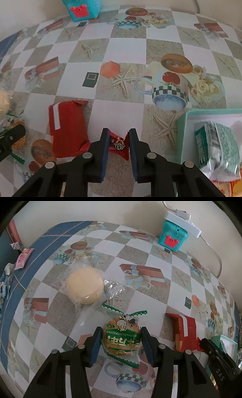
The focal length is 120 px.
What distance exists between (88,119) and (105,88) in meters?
0.048

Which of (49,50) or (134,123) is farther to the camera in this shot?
(49,50)

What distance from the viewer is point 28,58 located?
9.06 inches

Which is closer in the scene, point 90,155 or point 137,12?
point 90,155

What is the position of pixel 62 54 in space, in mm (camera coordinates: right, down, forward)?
(-113, -86, 211)

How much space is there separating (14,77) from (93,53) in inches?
8.10

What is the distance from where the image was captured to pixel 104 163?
0.071m

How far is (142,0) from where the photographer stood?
249 millimetres

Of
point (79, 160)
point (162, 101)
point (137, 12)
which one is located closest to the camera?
point (79, 160)

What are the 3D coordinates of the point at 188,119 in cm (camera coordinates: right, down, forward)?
(8.3, 2.5, 13.6)

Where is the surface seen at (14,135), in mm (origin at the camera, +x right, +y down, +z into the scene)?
(-141, 50, 114)

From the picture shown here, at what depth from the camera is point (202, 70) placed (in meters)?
0.166

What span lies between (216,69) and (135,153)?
0.199 meters

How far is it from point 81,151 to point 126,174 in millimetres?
58

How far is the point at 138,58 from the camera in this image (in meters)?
0.185

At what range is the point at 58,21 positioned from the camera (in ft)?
0.911

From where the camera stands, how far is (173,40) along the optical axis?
19.6 cm

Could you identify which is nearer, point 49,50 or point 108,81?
point 108,81

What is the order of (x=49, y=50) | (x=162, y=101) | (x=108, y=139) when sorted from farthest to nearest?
(x=49, y=50), (x=162, y=101), (x=108, y=139)

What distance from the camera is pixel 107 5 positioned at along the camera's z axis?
27.4 centimetres

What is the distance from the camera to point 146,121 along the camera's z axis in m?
0.147

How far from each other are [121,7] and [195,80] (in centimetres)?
25.9

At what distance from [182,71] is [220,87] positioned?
7.2 centimetres
